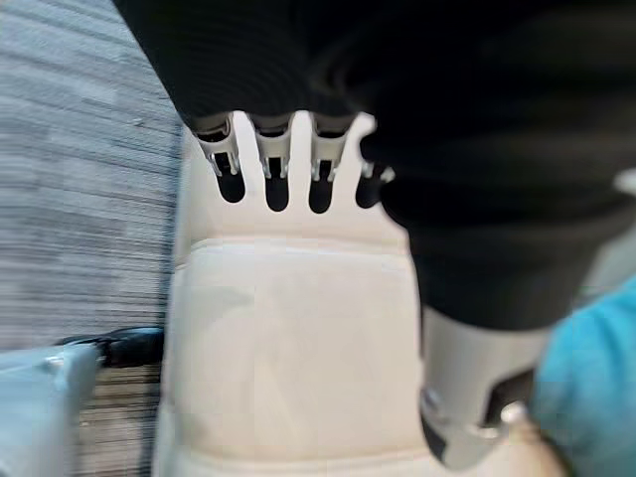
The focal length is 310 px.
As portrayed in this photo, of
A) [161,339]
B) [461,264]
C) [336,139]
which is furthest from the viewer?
[161,339]

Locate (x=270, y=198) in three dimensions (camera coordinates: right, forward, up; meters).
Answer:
(-0.035, 0.199, 0.037)

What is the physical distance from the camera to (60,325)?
519 mm

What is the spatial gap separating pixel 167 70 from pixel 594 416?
461mm

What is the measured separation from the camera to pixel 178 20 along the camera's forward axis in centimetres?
5.8

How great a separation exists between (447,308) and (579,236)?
28 millimetres

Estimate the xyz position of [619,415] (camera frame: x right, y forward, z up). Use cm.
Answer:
(30.7, 32.1, -16.6)

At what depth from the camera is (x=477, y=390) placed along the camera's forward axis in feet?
0.234

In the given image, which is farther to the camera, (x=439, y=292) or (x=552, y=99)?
(x=439, y=292)

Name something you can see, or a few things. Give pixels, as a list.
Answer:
- cushion [596, 389]

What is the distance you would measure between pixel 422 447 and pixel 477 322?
0.724ft

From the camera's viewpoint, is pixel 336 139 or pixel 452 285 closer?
pixel 452 285

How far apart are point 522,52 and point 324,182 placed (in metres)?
0.128

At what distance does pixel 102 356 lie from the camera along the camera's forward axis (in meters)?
0.523

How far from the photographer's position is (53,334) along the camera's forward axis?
51.3 centimetres

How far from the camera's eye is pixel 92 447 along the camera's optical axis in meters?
0.504

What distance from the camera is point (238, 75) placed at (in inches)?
2.85

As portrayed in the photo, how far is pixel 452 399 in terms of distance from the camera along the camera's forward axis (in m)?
0.074
